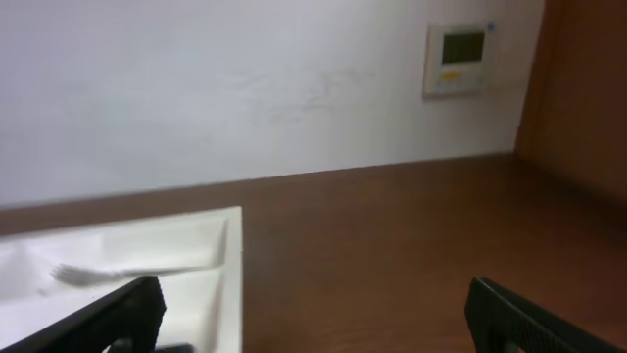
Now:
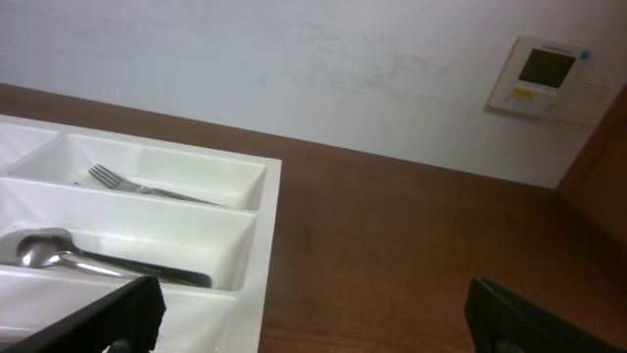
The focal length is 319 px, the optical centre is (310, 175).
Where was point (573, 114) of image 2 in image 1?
[502, 79]
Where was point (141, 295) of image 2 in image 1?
on the gripper
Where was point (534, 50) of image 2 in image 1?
[445, 36]
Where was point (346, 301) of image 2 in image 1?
[331, 325]
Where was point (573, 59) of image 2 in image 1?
[482, 32]
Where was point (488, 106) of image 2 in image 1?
[425, 94]
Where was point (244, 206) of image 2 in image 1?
[217, 261]
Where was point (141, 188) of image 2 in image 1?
[110, 276]
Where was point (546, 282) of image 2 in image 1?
[519, 244]
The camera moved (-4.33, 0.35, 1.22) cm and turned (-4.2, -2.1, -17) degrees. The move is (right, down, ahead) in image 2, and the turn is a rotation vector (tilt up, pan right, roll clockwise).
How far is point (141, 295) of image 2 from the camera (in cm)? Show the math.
Match in image 1: it moves with the camera, so can't triangulate
Depth by eye ≈ 8.4 cm
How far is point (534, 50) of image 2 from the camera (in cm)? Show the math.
Match in image 1: (445, 36)
Lens distortion: small
Corrected for the turn = (445, 36) rotated by (4.2, 2.1, 17) degrees = (504, 55)
Parallax in x = 504 - 534 = -30 px
Pixels from centre = 504 - 310 = 194 px
Depth = (focal length × move right - pixels from centre × move ahead) / parallax = (319 × (-4.33) - 194 × 1.22) / (-30) = (-1381.27 - 236.68) / (-30) = -1617.95 / (-30) = 53.9 cm
